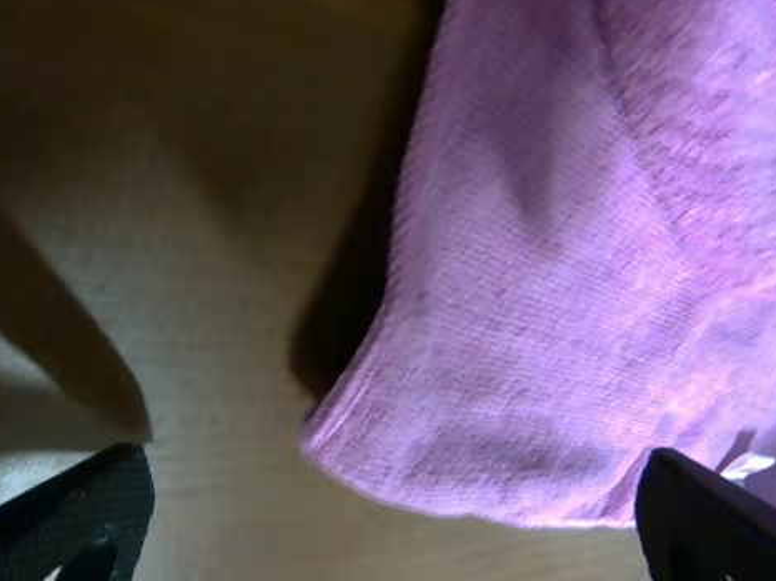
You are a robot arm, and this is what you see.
### Compute the x-y correction (end-effector frame, no approach) needed to point the gripper at the cloth at <656, 222>.
Approximately 7.6cm to the right and 2.1cm up.

### Does the TCP fall short of the cloth at <656, 222> after 20cm along its heading? (yes/no)
No.

